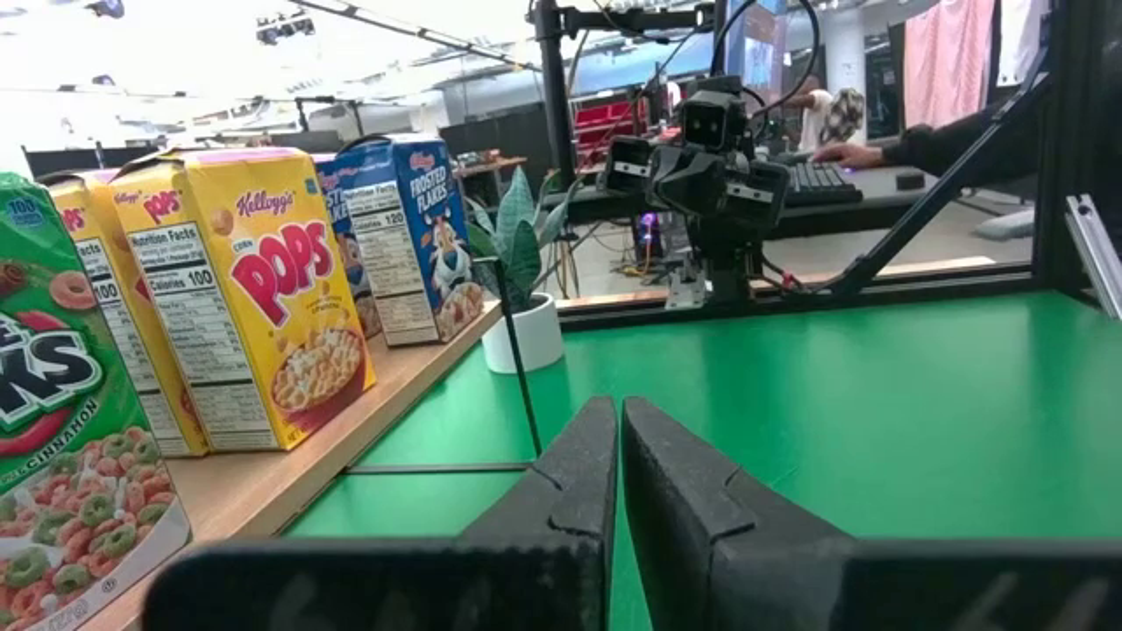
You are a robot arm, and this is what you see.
For the blue cereal box at (398, 186) to get to the yellow cereal box at (223, 209), it must be dragged across the image to the left.
the depth move for the yellow cereal box at (223, 209) to reach the blue cereal box at (398, 186), relative to the camera, is farther
